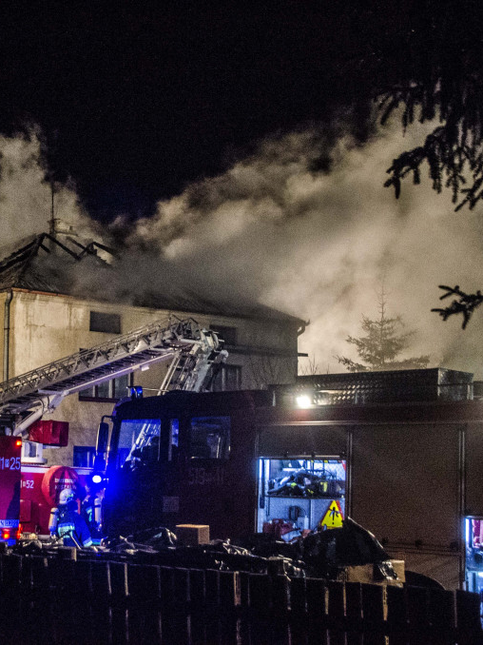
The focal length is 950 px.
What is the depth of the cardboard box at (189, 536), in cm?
1031.2
